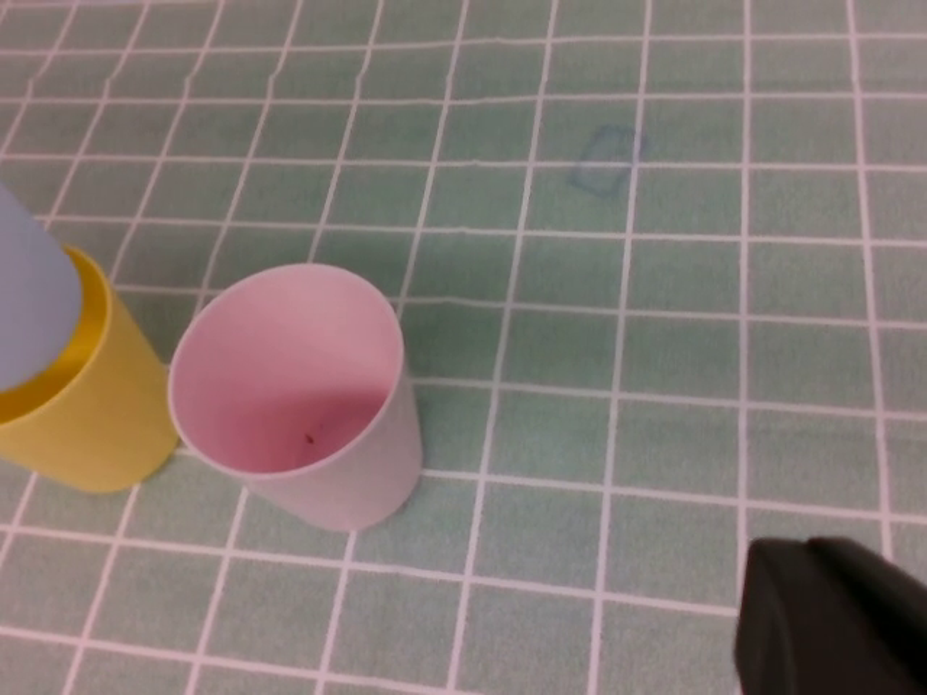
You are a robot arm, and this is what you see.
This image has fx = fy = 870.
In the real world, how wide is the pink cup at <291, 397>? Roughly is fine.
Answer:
8 cm.
